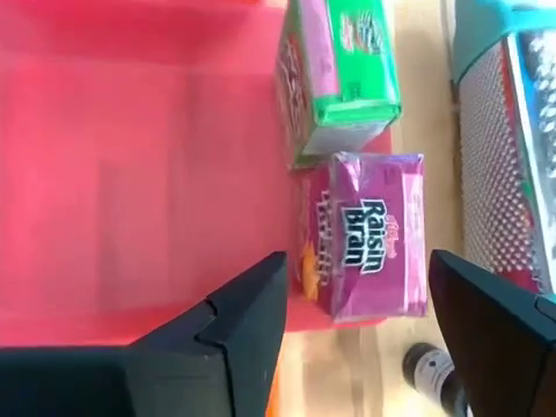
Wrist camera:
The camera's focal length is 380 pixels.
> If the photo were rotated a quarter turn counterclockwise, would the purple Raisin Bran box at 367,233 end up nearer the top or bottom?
top
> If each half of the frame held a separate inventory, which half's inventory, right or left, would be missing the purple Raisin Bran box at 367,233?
left
